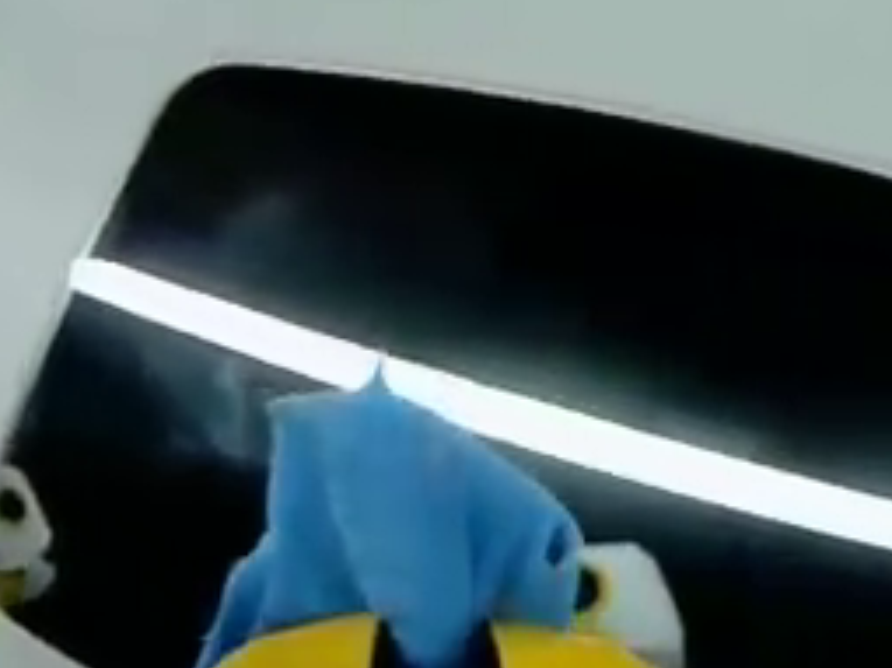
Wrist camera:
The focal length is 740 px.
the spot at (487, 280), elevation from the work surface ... 0.0 cm
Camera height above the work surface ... 14.5 cm
